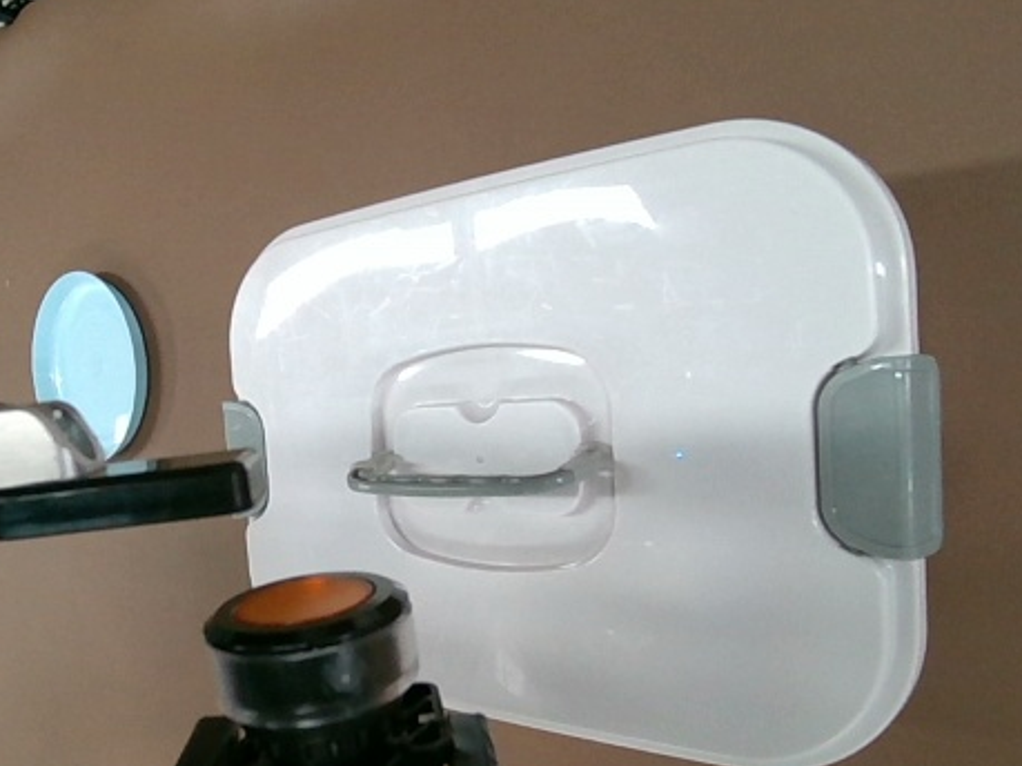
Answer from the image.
Q1. Can the hand, opened 5 cm, get around the orange switch?
A1. yes

